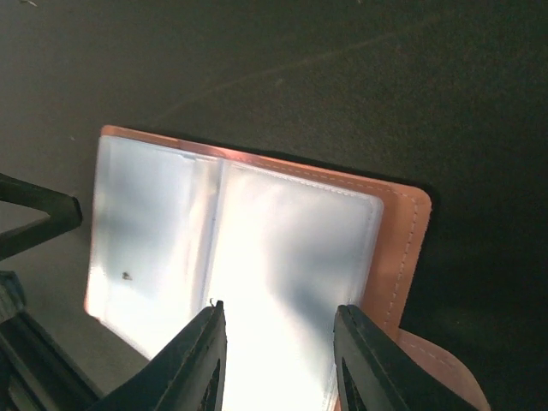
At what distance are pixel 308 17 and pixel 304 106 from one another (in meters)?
0.030

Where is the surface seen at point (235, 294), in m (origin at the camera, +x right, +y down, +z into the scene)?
(-0.013, 0.033, 0.126)

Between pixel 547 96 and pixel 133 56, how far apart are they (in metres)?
0.167

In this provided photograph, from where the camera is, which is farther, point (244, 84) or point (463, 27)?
point (244, 84)

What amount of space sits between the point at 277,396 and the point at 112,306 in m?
0.099

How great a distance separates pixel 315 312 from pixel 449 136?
0.066 meters

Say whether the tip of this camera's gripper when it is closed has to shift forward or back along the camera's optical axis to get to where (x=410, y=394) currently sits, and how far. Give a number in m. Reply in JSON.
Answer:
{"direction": "back", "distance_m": 0.043}

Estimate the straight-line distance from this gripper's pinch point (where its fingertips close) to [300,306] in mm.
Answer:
17

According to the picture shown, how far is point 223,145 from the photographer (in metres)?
0.136

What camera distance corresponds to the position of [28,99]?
9.17 inches

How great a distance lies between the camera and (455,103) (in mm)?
90

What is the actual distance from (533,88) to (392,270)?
5.8 cm

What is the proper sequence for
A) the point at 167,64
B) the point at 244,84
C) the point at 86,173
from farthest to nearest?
1. the point at 86,173
2. the point at 167,64
3. the point at 244,84

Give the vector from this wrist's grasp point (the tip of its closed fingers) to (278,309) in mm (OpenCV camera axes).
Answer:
(0, 2, 20)

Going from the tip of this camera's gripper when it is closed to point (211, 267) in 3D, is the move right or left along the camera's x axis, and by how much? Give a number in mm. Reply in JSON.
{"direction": "left", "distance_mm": 26}

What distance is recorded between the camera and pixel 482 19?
3.37 inches

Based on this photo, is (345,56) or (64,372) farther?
(64,372)

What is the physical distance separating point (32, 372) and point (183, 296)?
0.630ft

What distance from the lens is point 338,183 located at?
4.08 inches

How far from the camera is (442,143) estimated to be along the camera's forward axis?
0.092 metres

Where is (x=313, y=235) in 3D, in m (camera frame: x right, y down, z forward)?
(0.014, 0.009, 0.107)

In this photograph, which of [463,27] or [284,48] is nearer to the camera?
[463,27]

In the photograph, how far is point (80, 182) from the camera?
0.199 meters

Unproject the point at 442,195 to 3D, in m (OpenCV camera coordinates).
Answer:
(0.048, -0.003, 0.093)

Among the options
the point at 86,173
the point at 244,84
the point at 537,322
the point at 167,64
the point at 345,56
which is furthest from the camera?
the point at 86,173

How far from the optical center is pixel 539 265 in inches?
3.20

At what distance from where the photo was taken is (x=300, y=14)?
11.4 cm
